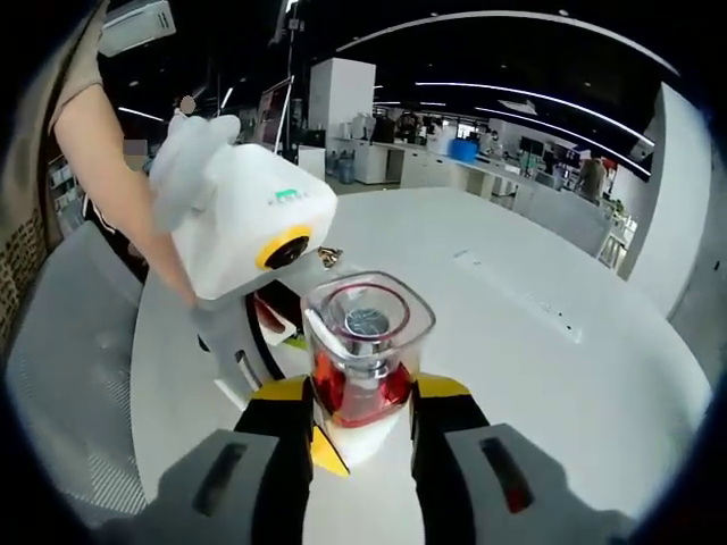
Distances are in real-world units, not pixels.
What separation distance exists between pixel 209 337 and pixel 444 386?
117 millimetres

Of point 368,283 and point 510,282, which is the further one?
point 510,282

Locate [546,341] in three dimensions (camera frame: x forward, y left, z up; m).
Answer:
(0.266, -0.276, -0.104)

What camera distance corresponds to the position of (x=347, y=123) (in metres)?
3.81

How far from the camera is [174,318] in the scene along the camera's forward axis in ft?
0.85

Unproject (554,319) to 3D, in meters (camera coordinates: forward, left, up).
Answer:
(0.304, -0.330, -0.082)

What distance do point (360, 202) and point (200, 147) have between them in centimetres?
64.6

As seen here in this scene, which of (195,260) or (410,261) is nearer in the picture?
(195,260)

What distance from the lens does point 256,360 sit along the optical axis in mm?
114

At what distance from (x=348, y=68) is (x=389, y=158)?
83.76 inches

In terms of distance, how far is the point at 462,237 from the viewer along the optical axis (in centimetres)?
53.6

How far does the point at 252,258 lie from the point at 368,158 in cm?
373.2

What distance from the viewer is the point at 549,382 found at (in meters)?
0.21

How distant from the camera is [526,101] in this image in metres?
3.09

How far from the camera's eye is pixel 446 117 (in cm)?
465.4

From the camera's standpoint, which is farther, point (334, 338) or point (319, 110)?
point (319, 110)

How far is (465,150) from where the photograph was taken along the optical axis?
7.619ft
